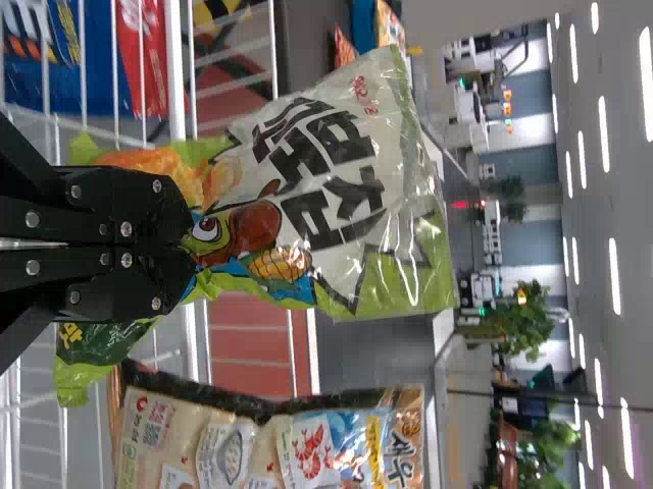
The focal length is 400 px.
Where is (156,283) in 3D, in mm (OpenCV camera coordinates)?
(-65, 16, 149)

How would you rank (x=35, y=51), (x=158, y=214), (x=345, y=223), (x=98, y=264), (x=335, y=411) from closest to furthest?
(x=98, y=264), (x=158, y=214), (x=345, y=223), (x=335, y=411), (x=35, y=51)

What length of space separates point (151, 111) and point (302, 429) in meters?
0.271

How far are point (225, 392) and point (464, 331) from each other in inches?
308.12

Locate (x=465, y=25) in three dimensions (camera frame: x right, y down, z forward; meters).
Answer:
(0.598, -0.965, 1.772)

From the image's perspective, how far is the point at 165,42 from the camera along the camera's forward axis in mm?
338

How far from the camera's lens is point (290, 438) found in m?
0.221

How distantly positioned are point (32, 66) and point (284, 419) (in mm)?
297

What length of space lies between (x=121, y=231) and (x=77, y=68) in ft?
0.797

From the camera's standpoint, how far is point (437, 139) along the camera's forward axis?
6.853 meters

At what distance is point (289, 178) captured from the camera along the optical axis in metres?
0.187

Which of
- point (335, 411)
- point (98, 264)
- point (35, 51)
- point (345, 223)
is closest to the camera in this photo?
point (98, 264)

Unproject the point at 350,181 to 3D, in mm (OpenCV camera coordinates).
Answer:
(9, -28, 186)

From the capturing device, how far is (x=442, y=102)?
5709 mm

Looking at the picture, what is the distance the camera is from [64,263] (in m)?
0.111

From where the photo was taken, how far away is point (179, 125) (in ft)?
1.079

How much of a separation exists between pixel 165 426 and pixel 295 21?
93.3cm

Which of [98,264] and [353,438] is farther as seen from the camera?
[353,438]

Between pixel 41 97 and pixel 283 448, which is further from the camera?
pixel 41 97

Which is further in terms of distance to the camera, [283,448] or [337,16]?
[337,16]

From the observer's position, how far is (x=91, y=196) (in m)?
0.119

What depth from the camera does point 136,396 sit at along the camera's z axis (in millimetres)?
247
